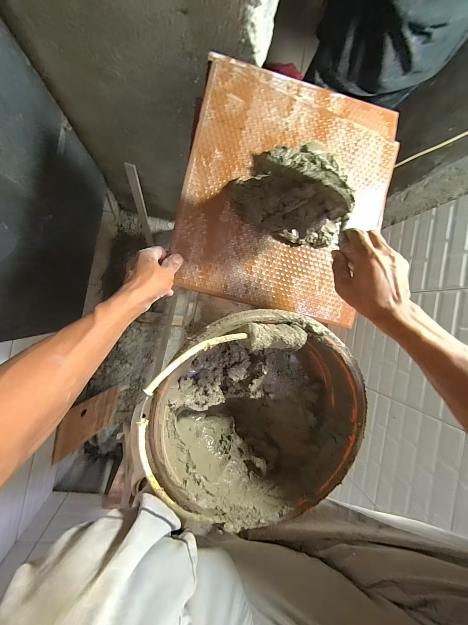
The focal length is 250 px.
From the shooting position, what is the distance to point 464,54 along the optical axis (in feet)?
2.89

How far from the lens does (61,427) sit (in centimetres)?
109.6

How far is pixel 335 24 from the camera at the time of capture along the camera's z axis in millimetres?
655

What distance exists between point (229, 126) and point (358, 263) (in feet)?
1.11

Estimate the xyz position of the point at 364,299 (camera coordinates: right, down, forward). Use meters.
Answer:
(0.174, -0.018, 0.330)

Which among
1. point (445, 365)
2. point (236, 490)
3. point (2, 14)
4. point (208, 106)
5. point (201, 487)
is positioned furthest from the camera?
point (2, 14)

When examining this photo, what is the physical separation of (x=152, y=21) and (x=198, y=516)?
0.78m

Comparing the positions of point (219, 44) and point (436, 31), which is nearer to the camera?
point (219, 44)

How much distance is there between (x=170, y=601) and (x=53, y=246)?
2.900ft

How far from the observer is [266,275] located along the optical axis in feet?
1.56

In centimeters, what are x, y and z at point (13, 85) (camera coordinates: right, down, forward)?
(-48.0, -49.6, 53.6)

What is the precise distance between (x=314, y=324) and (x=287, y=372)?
115 mm

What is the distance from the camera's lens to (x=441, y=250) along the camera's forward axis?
33.16 inches

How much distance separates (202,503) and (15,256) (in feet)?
2.35

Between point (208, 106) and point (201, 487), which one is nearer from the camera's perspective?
point (201, 487)

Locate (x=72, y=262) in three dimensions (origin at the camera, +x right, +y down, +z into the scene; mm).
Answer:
(-583, -180, 888)

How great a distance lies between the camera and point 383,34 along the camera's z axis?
61.5cm

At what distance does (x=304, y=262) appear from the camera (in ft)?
1.59

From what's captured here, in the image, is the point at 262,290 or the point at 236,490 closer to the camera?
the point at 236,490

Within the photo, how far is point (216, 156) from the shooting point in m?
0.44

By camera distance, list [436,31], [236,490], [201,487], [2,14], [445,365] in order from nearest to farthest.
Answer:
[445,365], [201,487], [236,490], [2,14], [436,31]

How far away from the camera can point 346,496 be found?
1.05 m

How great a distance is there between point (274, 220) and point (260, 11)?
1.177ft
